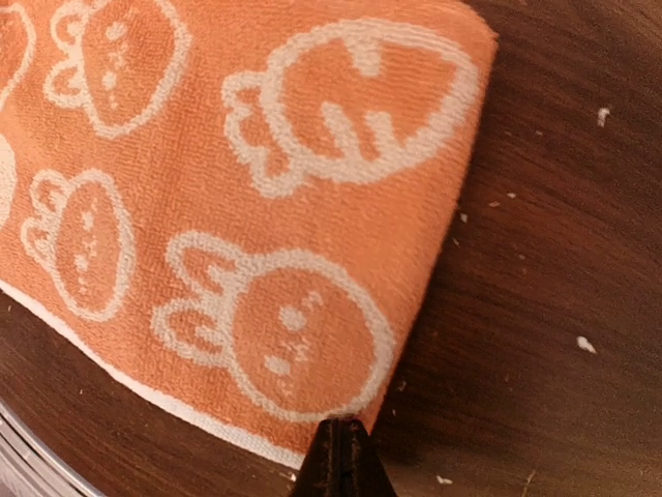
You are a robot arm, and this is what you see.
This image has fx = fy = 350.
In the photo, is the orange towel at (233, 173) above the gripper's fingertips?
yes
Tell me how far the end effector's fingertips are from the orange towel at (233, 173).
around 7.8cm
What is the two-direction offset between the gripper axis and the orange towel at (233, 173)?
2.7cm to the left; 7.0cm up
